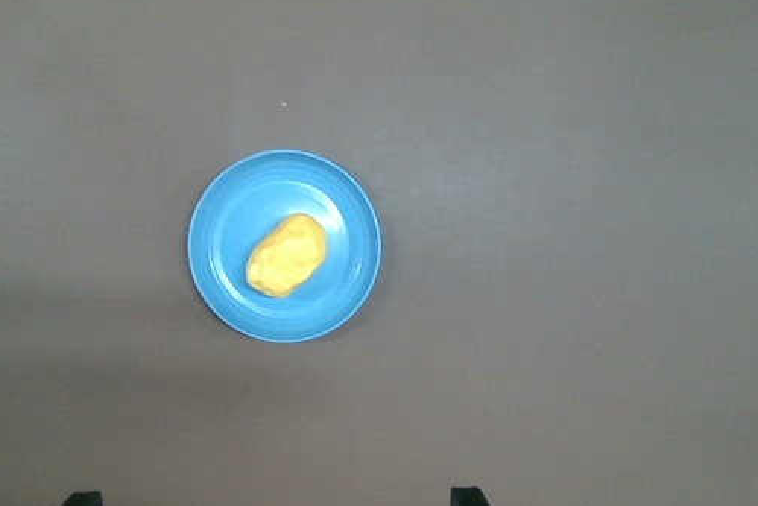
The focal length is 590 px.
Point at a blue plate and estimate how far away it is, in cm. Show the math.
Position in the image: (274, 184)
Opposite edges: (189, 246), (380, 246)
Span in the image = 380 - 189 = 191 px
True span ≈ 19.9 cm
Distance = focal length × true span / span in the image = 590 × 19.9 / 191 = 61.5 cm
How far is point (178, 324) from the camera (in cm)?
63.8
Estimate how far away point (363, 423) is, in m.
0.649
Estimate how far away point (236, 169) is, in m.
0.605
